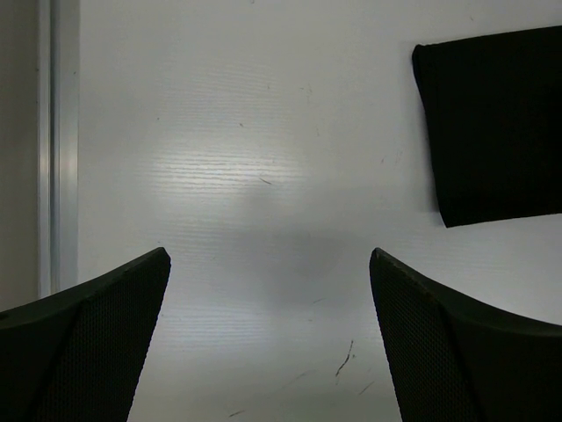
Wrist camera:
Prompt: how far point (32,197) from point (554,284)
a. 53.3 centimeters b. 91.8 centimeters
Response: a

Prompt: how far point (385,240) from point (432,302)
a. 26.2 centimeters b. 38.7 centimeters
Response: a

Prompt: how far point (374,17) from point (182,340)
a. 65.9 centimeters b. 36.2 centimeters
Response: b

